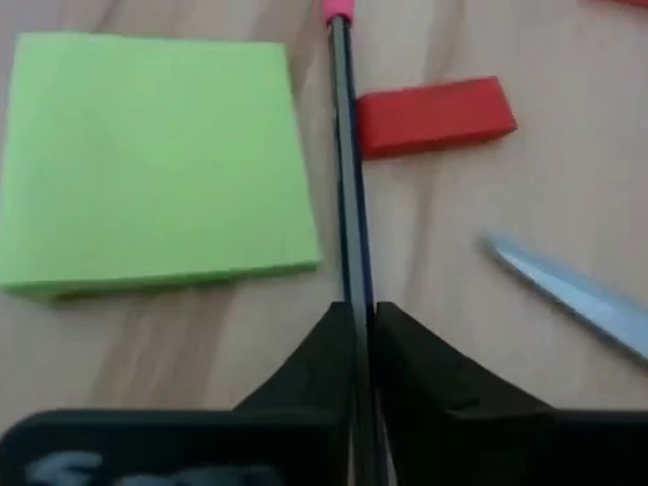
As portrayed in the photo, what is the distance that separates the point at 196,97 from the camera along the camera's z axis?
12.4cm

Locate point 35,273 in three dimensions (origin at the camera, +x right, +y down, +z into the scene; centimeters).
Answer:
(-6.4, 0.7, 9.5)

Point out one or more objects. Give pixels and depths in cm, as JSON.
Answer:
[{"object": "red block", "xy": [438, 115], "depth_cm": 13.3}, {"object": "thin pencil", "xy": [344, 161], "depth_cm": 12.8}, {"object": "scissor blade", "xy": [614, 317], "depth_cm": 11.4}]

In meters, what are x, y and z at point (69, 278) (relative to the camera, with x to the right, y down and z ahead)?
(-0.057, 0.008, 0.097)

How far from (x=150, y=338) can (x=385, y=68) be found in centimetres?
11.1

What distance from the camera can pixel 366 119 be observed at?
0.131 meters

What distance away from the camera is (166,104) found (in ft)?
0.398

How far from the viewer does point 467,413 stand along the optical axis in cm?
5.7

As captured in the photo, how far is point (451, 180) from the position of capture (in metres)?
0.131

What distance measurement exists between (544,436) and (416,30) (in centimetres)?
14.9

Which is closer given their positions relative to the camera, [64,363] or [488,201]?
[64,363]

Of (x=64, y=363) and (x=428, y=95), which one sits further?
(x=428, y=95)

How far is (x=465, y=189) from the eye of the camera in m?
0.130

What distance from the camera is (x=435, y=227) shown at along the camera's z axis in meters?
0.125

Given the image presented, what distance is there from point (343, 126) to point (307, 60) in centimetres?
3.1

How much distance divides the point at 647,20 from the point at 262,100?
0.146 metres

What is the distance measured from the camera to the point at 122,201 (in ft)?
0.351
